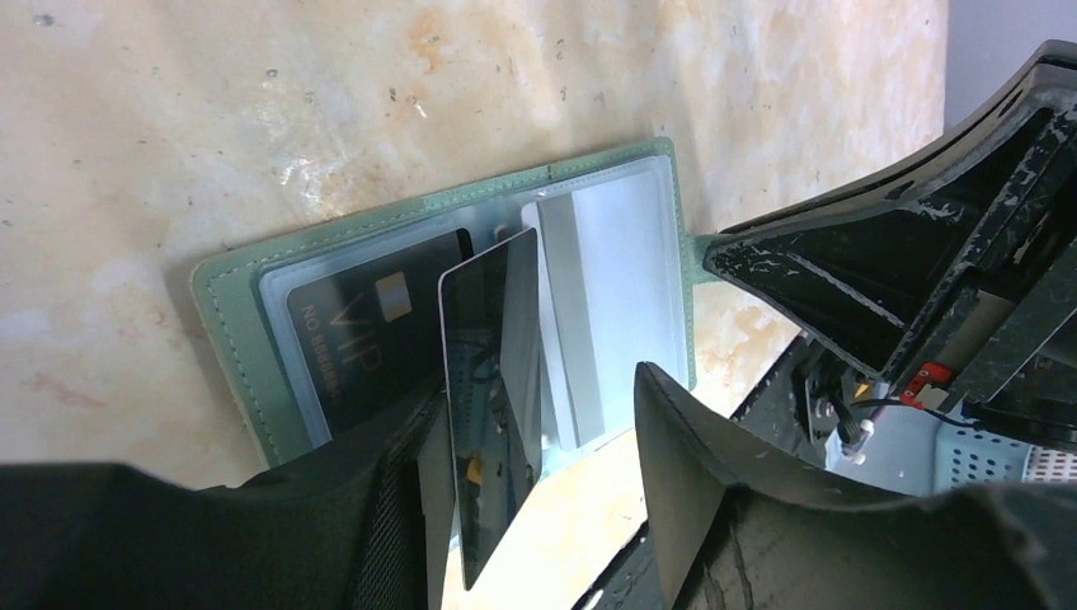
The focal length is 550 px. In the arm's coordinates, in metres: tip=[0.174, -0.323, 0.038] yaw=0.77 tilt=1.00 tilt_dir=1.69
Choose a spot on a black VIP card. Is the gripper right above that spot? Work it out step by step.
Black VIP card: pixel (365, 310)
Where the gripper would land: (517, 367)
Gap right in the picture ≈ -0.041 m
Gap up in the picture ≈ 0.020 m
Picture right, in the arm's axes = (cos(yaw), sin(yaw)) = (cos(0.77), sin(0.77)) = (0.718, 0.696)
Picture up, in the arm's axes = (-sin(yaw), cos(yaw)) = (-0.696, 0.718)
Move = gap right · picture right + gap up · picture up = -0.041 · (0.718, 0.696) + 0.020 · (-0.696, 0.718) = (-0.043, -0.014) m
Target = tip + move = (0.174, -0.323) + (-0.043, -0.014) = (0.131, -0.337) m
Distance to move = √((-0.043)² + (-0.014)²) = 0.045 m
Lined up (within 0.02 m)? 0.045 ≥ 0.02, so no
